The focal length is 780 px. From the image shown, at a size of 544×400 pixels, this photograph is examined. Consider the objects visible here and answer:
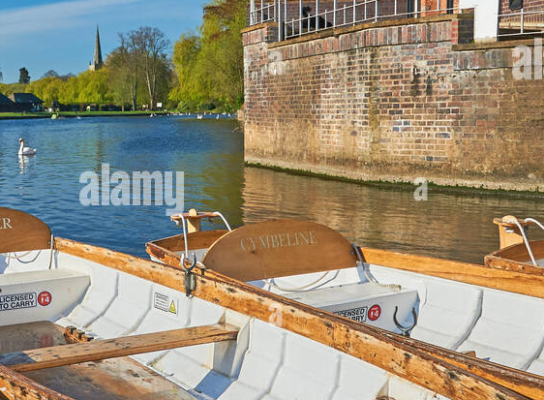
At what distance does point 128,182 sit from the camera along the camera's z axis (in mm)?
23345

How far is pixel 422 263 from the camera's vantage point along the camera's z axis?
6979mm

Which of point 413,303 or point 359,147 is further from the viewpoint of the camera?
point 359,147

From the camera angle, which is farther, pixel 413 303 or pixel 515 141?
pixel 515 141

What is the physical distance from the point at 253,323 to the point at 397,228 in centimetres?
971

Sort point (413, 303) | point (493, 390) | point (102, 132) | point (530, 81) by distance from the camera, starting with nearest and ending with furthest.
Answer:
point (493, 390)
point (413, 303)
point (530, 81)
point (102, 132)

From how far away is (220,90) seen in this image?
6064 cm

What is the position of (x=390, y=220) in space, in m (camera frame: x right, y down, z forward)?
(2.25, 0.42, 15.86)

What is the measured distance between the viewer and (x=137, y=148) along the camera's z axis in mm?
38423

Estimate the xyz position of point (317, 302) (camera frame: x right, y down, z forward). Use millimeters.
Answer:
(351, 844, 6481)

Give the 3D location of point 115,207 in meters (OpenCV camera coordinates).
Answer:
(-3.65, 0.18, 17.83)

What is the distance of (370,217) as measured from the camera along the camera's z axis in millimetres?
16326

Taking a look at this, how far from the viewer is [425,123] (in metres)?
19.7

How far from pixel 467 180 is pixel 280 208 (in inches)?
181

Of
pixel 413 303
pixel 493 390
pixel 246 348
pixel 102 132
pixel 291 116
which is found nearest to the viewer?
pixel 493 390

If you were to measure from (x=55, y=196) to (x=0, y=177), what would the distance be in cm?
613

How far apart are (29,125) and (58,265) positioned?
2886 inches

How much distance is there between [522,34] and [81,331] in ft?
49.9

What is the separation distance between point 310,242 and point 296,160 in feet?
55.8

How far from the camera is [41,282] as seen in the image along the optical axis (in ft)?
22.9

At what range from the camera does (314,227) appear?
23.9 ft

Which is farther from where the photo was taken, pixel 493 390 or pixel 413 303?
pixel 413 303

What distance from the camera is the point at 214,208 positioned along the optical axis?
18.1 m
